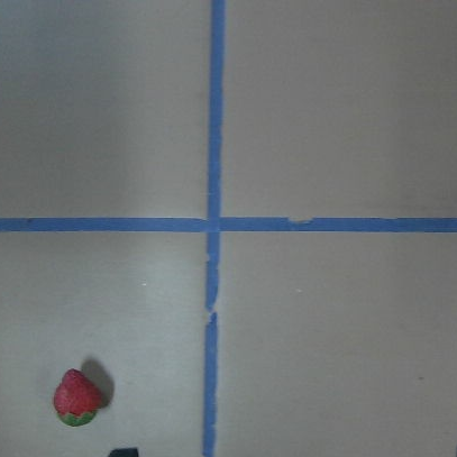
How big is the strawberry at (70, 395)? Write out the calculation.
Actual size: about 3.4 cm
Endpoints: (59, 384), (92, 417)
Size in the image = sqrt((92 - 59)^2 + (417 - 384)^2) = 47 px
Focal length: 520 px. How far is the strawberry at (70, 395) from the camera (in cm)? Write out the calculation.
Distance = focal length * actual size / size in the image = 520 * 3.4 / 47 = 37.6 cm
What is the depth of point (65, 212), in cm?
38.0
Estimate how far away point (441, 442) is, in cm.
37.3
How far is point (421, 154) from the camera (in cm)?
35.8
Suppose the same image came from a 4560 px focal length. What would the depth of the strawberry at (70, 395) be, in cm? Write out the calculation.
Distance = focal length * actual size / size in the image = 4560 * 3.4 / 47 = 329.9 cm
